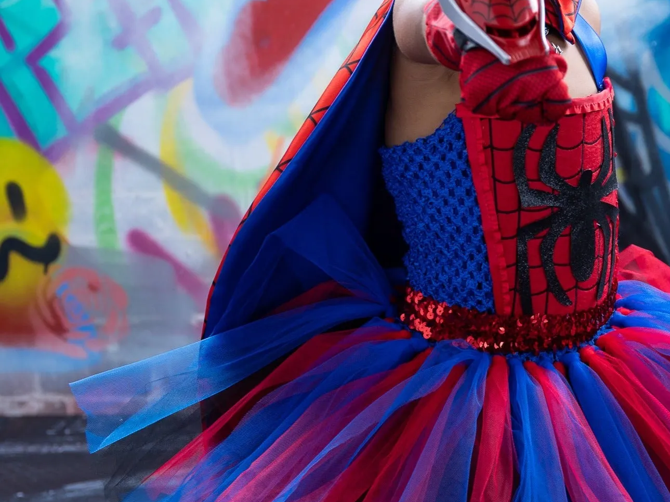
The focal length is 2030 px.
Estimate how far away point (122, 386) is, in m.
1.634
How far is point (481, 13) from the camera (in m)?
1.367
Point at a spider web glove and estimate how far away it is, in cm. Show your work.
Pixel: (497, 77)
Edge pixels: (424, 31), (566, 111)
Apparent size = √((566 - 424)² + (111 - 31)²) = 163 px
Real size ≈ 11.1 cm
Distance from the camera = focal length × real size / apparent size = 2030 × 11.1 / 163 = 138.2 cm
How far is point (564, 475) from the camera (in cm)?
150.6
